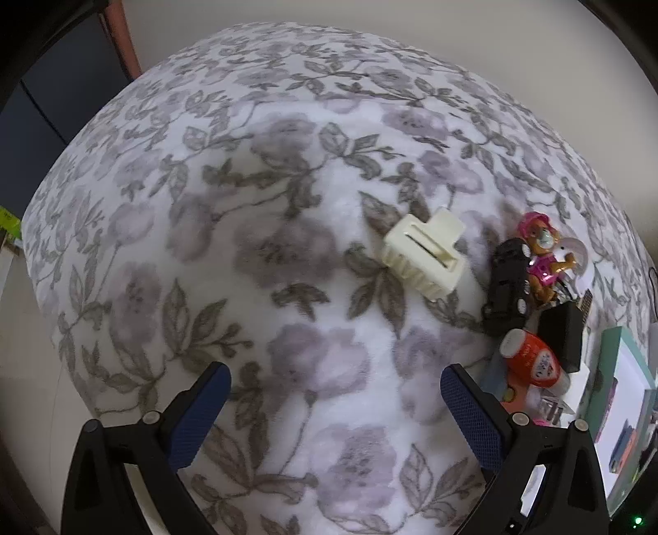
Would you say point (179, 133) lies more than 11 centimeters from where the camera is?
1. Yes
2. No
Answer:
1
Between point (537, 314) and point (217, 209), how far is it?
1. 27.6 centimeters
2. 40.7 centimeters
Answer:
1
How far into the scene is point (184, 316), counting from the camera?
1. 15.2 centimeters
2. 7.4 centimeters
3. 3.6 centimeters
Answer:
1
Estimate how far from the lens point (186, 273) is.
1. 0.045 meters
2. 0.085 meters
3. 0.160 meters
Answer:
3
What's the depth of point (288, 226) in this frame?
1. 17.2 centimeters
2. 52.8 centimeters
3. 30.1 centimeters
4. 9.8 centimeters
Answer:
1
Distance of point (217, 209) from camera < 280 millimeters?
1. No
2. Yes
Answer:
2
